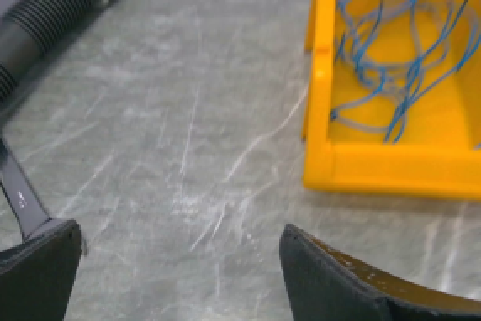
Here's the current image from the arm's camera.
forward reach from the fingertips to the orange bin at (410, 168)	4.5 cm
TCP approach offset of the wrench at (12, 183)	9.0 cm
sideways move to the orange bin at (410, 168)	12.4 cm to the right
